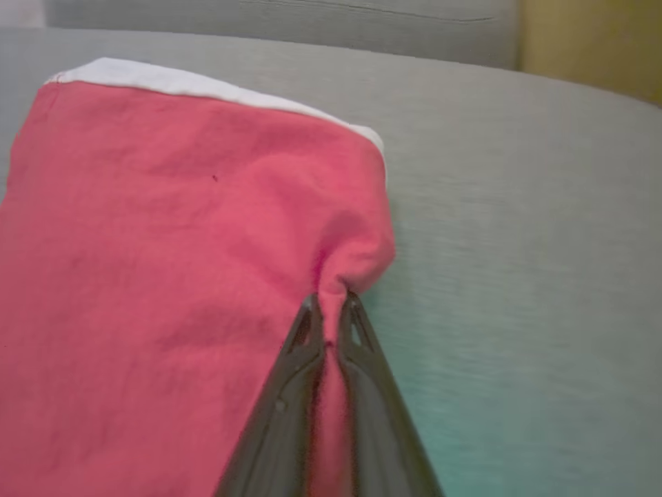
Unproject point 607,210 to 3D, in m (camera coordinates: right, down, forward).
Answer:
(0.159, -0.022, 0.196)

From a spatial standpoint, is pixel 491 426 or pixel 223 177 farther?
pixel 223 177

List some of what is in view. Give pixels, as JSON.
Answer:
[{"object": "folded garment", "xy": [162, 277]}]

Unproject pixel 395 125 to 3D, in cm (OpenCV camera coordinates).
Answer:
(4.0, -7.7, 21.9)

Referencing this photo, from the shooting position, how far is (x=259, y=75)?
0.23 m

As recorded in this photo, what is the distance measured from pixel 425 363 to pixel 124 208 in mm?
151

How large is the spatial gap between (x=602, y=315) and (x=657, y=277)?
48mm

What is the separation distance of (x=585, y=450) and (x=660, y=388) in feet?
0.17

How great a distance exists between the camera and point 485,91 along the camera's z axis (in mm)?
248

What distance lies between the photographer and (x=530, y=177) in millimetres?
204

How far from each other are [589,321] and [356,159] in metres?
0.13

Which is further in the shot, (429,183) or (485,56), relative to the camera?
(485,56)

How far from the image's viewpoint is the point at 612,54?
0.32 metres

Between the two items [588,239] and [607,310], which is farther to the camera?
[588,239]

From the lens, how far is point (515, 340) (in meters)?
0.15

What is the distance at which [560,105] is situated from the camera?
0.805ft

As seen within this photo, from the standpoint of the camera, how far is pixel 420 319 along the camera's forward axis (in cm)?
15.0

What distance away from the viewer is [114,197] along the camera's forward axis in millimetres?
158
